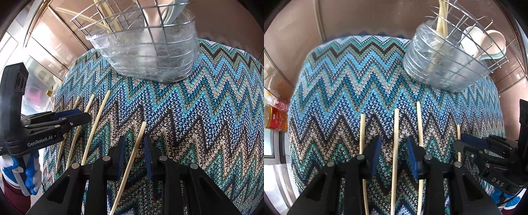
(1) What is the depth value of the point at 386,156? Tell me briefly.
Solution: 4.7 inches from the camera.
(2) is the point at 371,29 more distant from the lens than the point at 312,117
Solution: yes
(3) Tell me the distance between the zigzag-patterned cloth at 343,92 and the point at 436,167. Tell me briefly.
Solution: Somewhere around 5.6 inches.
(4) Report the depth value at the zigzag-patterned cloth at 343,92. Tell me briefly.
Solution: Maybe 5.1 inches.
(5) What distance is there between the point at 386,150 and the point at 312,117? Tell me briefly.
Solution: It's about 4.3 inches.
